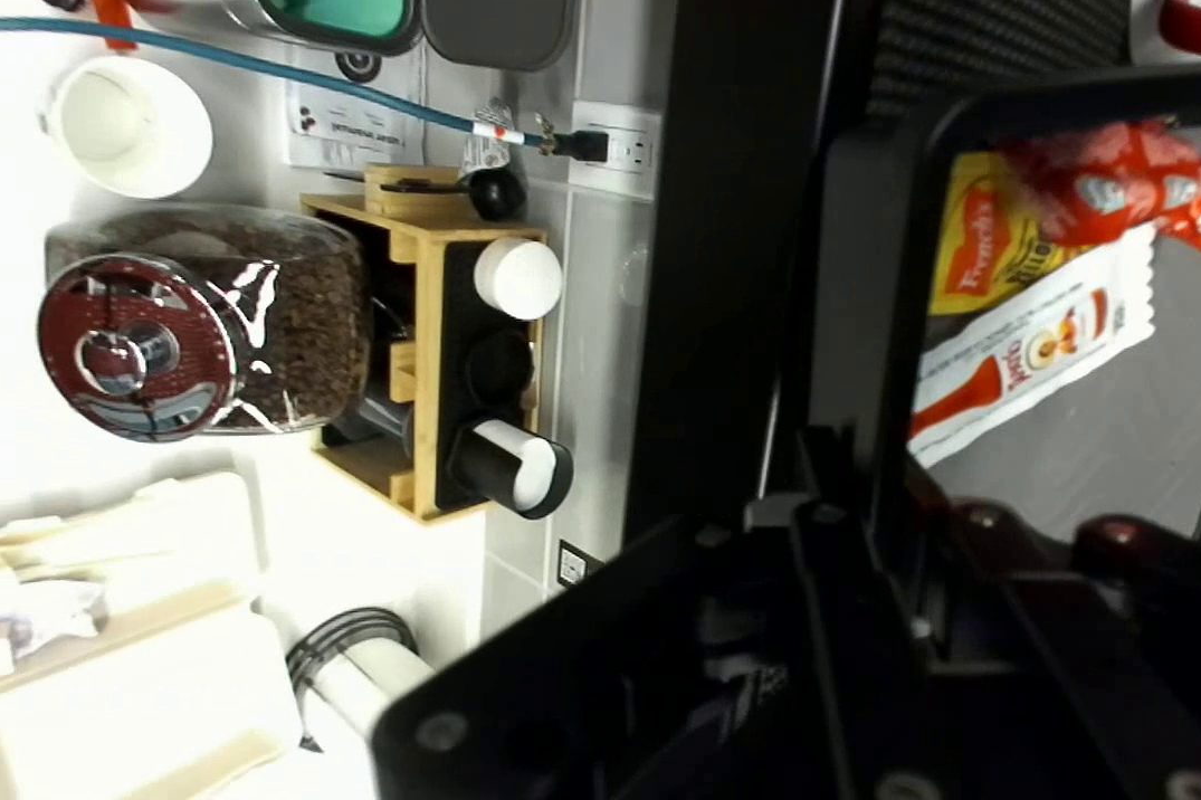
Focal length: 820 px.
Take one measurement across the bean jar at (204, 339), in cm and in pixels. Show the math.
Real size ≈ 16.3 cm
Edges: (204, 206), (204, 430)
Size in pixels = 430 − 206 = 224 px
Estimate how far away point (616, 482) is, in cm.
73.9
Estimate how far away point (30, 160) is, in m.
0.563
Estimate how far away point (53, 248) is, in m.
0.543
